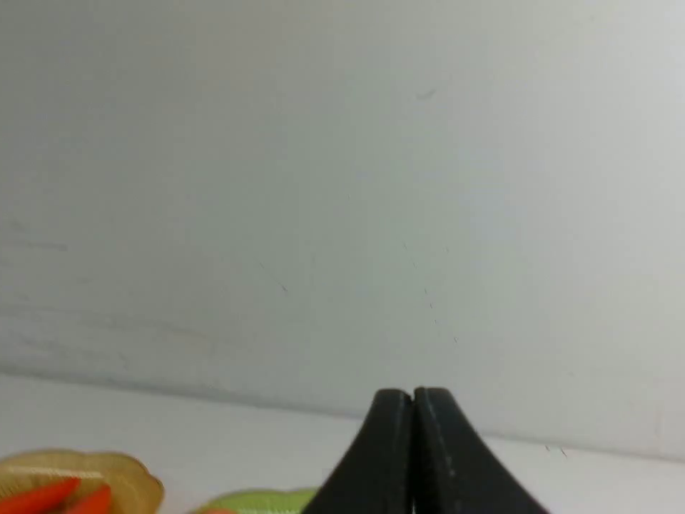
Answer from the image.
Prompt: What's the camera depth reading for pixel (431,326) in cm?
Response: approx. 72.3 centimeters

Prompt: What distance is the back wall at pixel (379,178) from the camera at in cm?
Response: approx. 68.3 centimeters

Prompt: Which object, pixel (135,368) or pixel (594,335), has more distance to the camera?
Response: pixel (135,368)

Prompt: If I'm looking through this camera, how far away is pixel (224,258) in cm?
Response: approx. 75.2 centimeters

